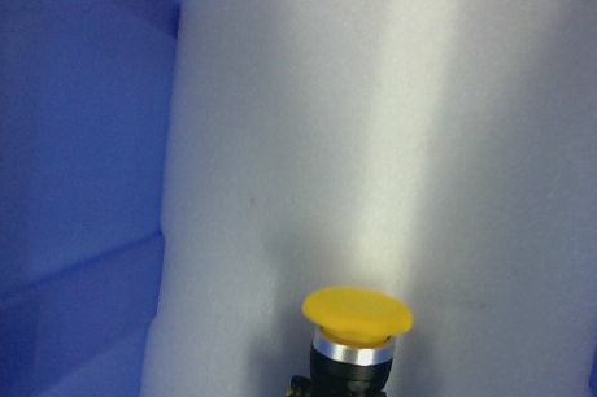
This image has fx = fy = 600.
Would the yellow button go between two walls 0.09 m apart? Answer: Yes
